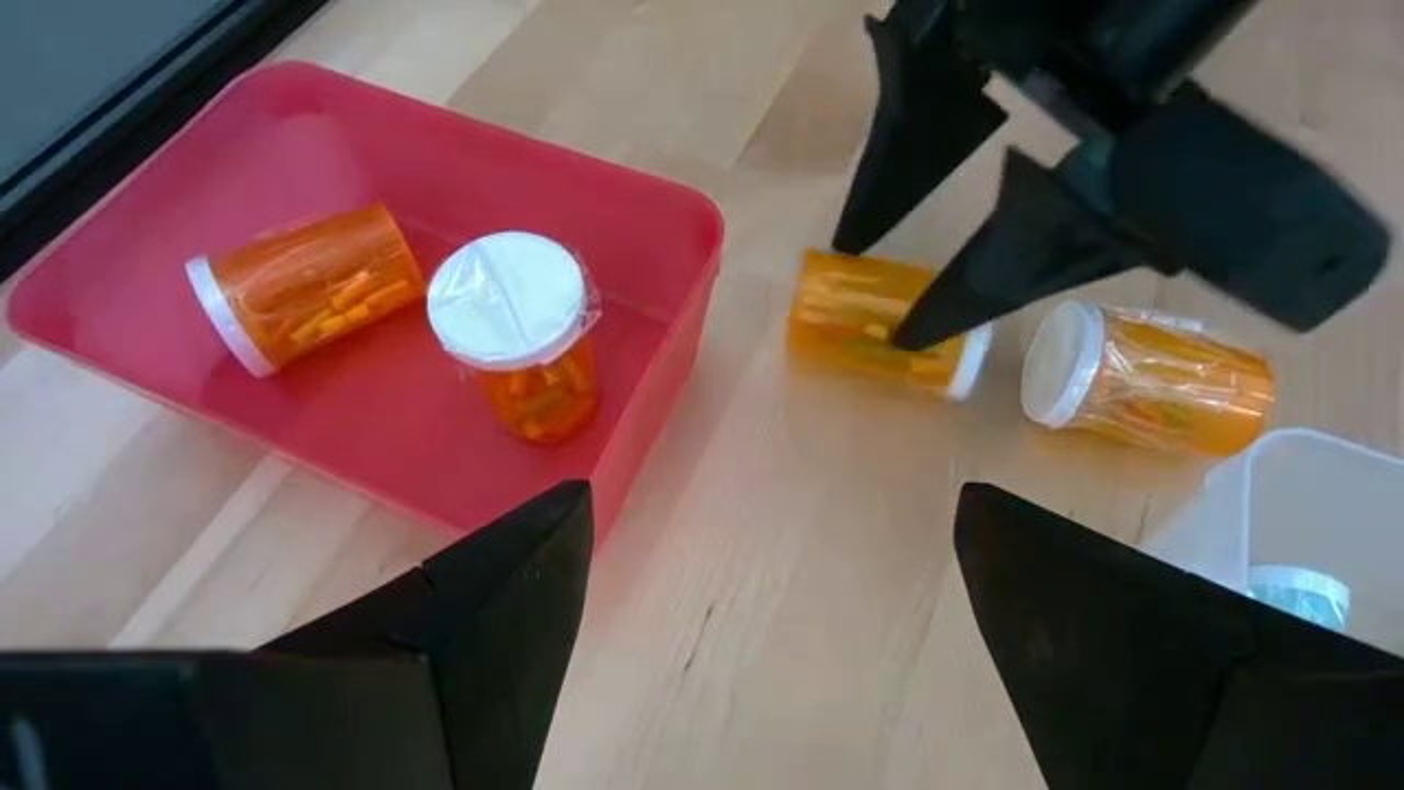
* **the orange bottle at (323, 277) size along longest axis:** 7 cm
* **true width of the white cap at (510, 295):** 5 cm
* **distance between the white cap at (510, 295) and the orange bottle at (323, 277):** 9 cm
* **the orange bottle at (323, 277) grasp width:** 4 cm
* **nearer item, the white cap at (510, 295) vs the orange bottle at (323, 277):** the white cap
